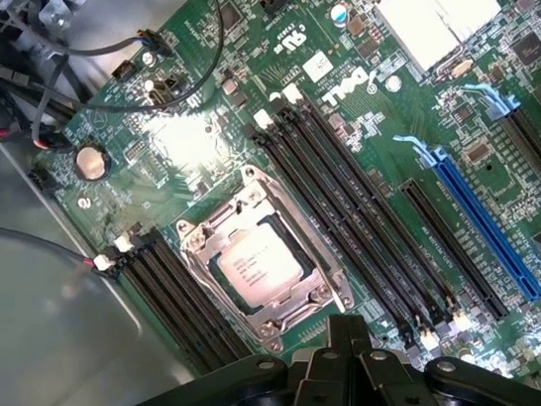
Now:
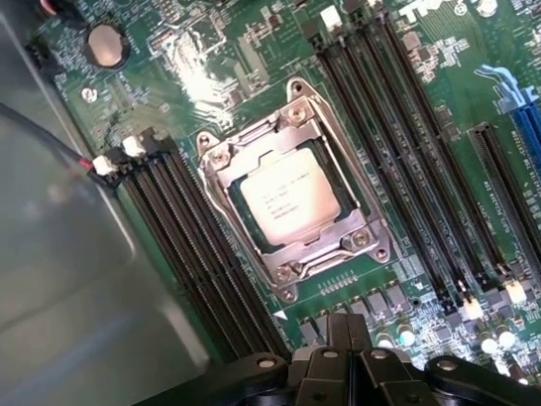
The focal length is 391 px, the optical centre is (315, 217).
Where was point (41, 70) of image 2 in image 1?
[42, 191]
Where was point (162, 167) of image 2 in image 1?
[151, 254]
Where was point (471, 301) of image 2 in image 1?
[426, 334]
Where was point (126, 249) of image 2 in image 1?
[133, 327]
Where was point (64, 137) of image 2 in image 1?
[68, 242]
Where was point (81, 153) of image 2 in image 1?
[85, 252]
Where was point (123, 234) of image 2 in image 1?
[129, 315]
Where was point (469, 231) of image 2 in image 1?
[417, 271]
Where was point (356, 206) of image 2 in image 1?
[316, 265]
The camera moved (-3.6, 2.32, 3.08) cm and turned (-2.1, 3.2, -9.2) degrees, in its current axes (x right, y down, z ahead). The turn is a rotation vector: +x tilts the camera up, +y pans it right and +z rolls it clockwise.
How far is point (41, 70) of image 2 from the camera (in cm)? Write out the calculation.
Same point in image 1: (42, 191)
Lens distortion: small
Corrected for the turn = (42, 191) rotated by (2.1, -3.2, 9.2) degrees = (16, 128)
Parallax in y = 128 - 70 = 58 px
Pixels from centre = 128 - 217 = -89 px
Depth = (focal length * move down - pixels from centre * move ahead) / parallax = (391 * 2.32 - (-89) * 3.08) / 58 = (907.12 - (-274.12)) / 58 = 1181.24 / 58 = 20.4 cm
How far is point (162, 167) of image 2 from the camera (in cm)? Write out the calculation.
Same point in image 1: (151, 254)
Lens distortion: small
Corrected for the turn = (151, 254) rotated by (2.1, -3.2, 9.2) degrees = (122, 211)
Parallax in y = 211 - 167 = 44 px
Pixels from centre = 211 - 217 = -6 px
Depth = (focal length * move down - pixels from centre * move ahead) / parallax = (391 * 2.32 - (-6) * 3.08) / 44 = (907.12 - (-18.48)) / 44 = 925.6 / 44 = 21.0 cm
